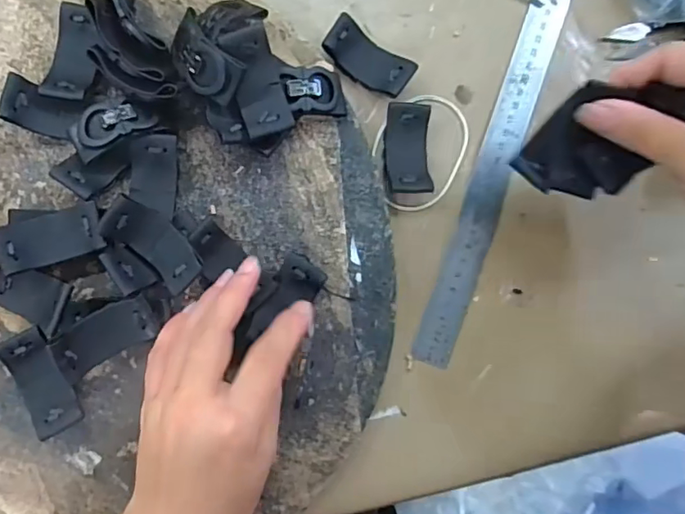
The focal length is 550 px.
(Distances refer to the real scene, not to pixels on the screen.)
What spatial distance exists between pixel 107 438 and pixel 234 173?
0.170m

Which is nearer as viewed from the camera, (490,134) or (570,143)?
(570,143)

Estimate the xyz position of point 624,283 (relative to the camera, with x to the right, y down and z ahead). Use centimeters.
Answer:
(17.9, 1.7, 38.8)

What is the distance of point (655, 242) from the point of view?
392mm

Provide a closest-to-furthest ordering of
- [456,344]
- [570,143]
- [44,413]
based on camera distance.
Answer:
[44,413] → [570,143] → [456,344]

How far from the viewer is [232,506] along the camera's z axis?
25.5cm

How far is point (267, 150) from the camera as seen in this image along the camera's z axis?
12.17 inches

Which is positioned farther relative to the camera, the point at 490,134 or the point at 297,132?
the point at 490,134

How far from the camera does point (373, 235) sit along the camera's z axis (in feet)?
1.110

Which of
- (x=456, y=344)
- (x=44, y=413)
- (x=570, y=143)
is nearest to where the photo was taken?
(x=44, y=413)

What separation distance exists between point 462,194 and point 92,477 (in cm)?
28.3

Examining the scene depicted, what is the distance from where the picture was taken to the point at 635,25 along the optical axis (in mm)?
391

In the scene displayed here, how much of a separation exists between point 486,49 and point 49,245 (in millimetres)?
299

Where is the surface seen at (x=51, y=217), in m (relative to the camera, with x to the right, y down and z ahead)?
(-0.158, -0.022, 0.276)

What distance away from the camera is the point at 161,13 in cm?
31.6

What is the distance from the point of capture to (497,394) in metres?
0.363

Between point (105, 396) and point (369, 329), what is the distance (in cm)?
15.9

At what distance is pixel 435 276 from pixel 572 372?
0.106 metres

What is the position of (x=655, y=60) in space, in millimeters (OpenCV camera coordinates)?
(151, -97, 298)

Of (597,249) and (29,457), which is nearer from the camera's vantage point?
(29,457)

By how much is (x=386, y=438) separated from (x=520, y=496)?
78.1 centimetres

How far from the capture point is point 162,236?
284 millimetres

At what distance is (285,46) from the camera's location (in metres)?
0.332
